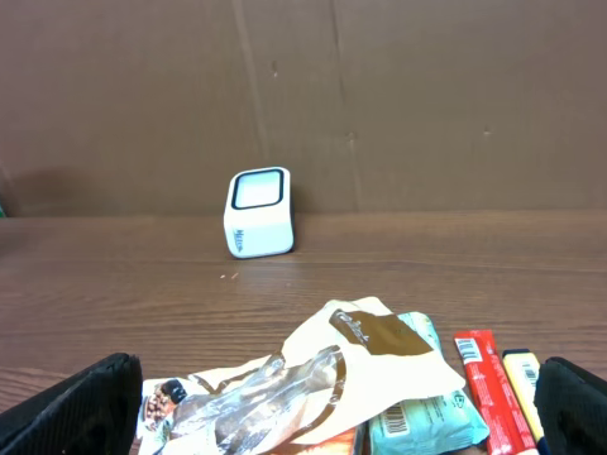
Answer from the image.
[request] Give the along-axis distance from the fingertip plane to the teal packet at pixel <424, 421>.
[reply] Looks like 11.8 centimetres.
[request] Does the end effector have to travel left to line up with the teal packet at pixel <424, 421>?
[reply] No
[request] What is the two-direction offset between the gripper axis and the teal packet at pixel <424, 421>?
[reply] Move 5.3 centimetres right and 15.6 centimetres down.
